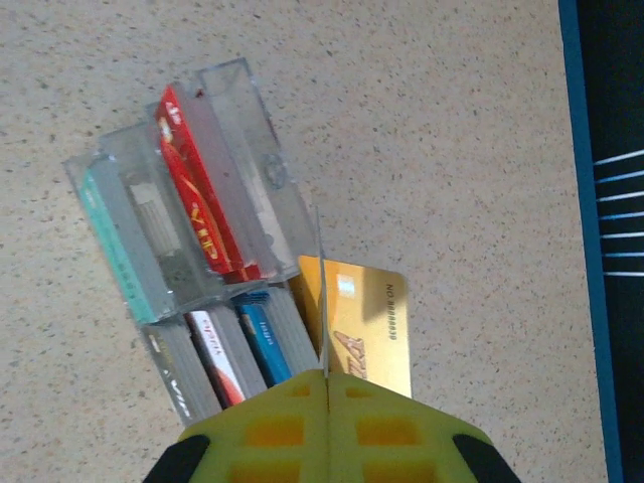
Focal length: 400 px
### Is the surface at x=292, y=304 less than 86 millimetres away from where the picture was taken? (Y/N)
N

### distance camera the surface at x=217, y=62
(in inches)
around 10.6 inches

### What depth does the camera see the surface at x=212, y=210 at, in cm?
around 17.8 centimetres

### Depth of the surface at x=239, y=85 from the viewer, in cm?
around 17.5 centimetres

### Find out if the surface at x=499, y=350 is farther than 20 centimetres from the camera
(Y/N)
Y

